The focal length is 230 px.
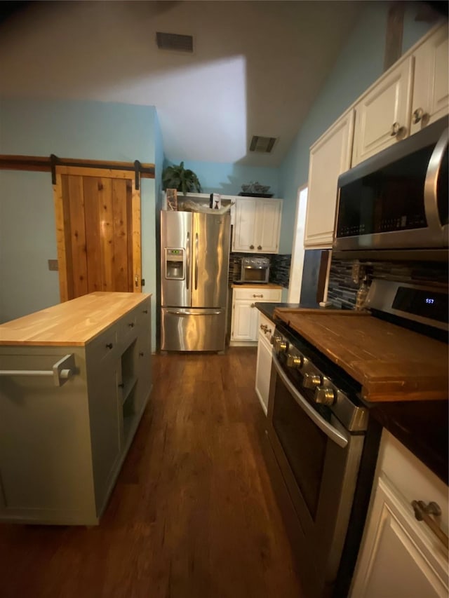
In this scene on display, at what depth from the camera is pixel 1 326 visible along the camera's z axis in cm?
101

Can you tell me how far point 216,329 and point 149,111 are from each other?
2.59 m

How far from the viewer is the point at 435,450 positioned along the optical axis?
470 millimetres

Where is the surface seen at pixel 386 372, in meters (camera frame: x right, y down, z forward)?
(0.43, 0.20, 0.61)

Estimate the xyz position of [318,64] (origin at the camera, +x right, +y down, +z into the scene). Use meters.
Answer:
(0.81, -2.01, 1.97)

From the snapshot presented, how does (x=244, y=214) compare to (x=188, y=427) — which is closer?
(x=188, y=427)

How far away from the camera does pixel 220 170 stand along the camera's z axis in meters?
3.58

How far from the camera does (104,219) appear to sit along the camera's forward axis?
2682 millimetres

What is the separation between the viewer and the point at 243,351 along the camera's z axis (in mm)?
3244

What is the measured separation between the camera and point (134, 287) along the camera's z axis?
2.82 meters

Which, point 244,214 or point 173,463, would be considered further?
point 244,214

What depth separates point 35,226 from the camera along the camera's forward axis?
262 cm

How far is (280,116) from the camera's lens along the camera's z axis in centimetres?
259

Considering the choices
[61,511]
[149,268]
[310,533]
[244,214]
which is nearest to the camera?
[310,533]

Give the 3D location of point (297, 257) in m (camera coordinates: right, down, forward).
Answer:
(0.90, -0.51, 2.85)

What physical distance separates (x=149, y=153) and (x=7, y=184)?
1.58 meters

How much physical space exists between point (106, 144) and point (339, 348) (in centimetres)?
306

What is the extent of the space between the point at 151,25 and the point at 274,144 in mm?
1834

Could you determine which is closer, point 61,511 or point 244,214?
point 61,511

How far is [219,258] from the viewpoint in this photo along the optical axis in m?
2.84

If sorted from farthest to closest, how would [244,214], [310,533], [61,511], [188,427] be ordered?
[244,214] → [188,427] → [61,511] → [310,533]

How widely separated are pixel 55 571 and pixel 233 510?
2.57 ft

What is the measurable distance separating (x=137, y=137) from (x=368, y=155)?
2.43m
